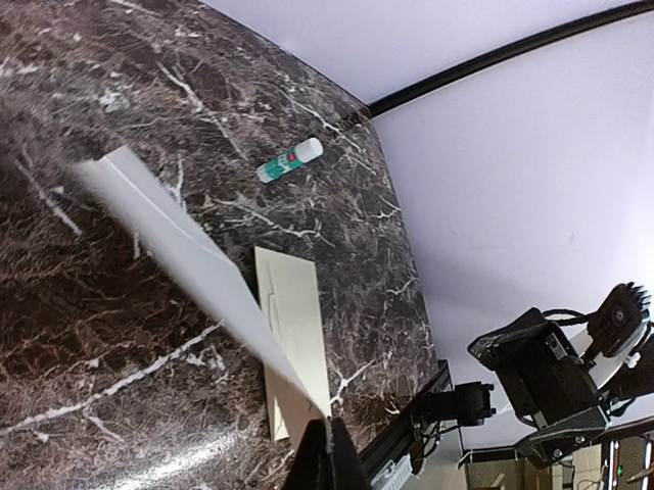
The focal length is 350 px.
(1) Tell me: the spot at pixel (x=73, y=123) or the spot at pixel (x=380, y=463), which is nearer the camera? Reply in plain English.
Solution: In the depth comparison of the spot at pixel (x=73, y=123) and the spot at pixel (x=380, y=463), the closer one is the spot at pixel (x=73, y=123).
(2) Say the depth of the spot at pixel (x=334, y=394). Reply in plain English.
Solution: Measured from the camera, the spot at pixel (x=334, y=394) is 0.44m away.
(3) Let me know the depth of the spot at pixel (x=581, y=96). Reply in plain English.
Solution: The camera depth at the spot at pixel (x=581, y=96) is 0.65m.
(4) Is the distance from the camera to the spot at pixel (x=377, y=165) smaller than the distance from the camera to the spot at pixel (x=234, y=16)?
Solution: no
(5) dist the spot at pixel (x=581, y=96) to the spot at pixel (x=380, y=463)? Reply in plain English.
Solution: From the spot at pixel (x=581, y=96) to the spot at pixel (x=380, y=463) it is 0.92m.
